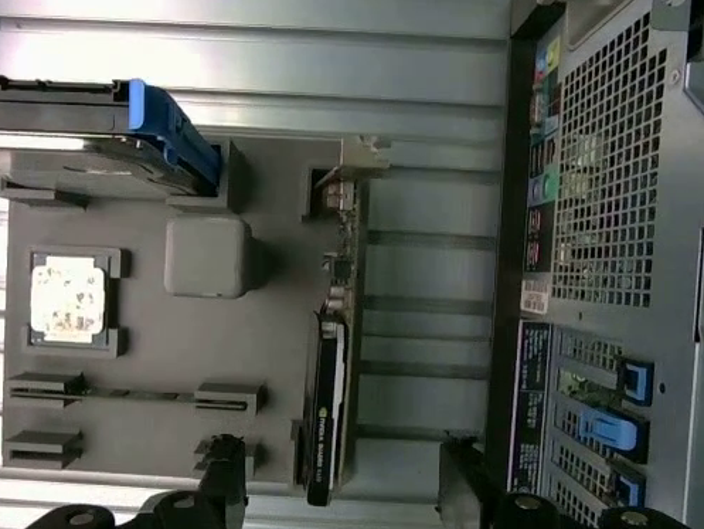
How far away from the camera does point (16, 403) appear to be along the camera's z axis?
30.0 centimetres

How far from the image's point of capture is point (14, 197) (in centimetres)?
28.9

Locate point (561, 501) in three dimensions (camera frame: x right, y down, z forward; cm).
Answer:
(11.4, 12.9, 30.5)

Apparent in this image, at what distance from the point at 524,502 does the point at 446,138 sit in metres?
0.271

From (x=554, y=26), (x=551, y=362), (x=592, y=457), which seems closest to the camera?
(x=592, y=457)

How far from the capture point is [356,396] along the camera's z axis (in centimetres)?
33.9

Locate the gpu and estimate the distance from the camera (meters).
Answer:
(327, 407), 0.260 meters

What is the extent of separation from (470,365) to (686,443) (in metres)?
0.169

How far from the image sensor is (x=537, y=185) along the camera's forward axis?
0.317m

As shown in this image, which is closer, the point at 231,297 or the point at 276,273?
the point at 231,297

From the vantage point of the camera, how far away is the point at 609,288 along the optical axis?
23.3 centimetres

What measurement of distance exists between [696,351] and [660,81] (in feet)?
0.322

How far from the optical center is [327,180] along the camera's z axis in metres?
0.256

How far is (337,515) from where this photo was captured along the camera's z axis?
1.120 feet

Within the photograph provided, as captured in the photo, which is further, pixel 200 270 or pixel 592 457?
pixel 592 457

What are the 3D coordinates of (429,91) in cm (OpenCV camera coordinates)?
(4.6, -10.4, 34.5)

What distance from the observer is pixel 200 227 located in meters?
0.193

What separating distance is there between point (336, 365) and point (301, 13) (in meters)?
0.216
